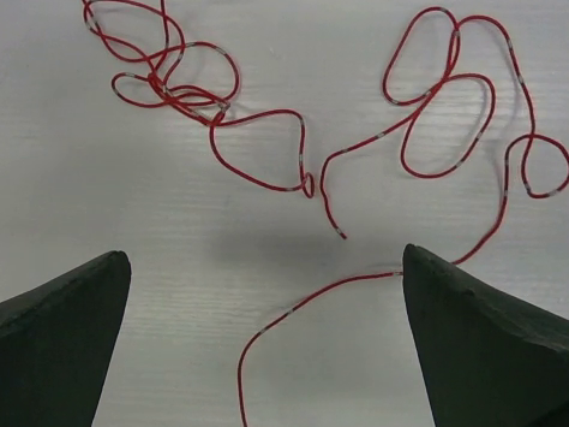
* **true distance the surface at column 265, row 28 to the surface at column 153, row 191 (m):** 0.09
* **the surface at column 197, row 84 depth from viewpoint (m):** 0.20
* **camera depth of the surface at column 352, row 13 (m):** 0.19
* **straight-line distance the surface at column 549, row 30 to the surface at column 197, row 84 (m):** 0.15
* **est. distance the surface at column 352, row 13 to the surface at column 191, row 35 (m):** 0.07
